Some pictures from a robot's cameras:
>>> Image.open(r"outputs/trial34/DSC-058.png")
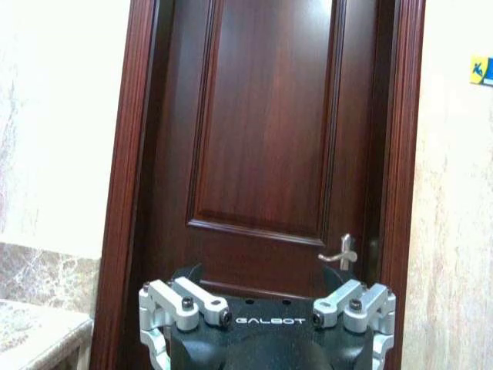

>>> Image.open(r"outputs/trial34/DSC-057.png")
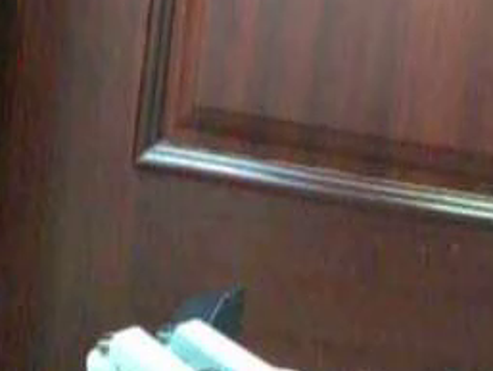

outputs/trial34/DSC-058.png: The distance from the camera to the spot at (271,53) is 79.1 centimeters.
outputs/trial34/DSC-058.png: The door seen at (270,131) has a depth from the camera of 77.8 centimeters.
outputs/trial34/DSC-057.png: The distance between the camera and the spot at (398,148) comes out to 50.9 centimeters.
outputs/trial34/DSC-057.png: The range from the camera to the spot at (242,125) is 53.1 centimeters.
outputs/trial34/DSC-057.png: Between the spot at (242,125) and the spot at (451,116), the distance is 17.4 centimeters.
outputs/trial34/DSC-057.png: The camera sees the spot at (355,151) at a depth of 51.5 centimeters.
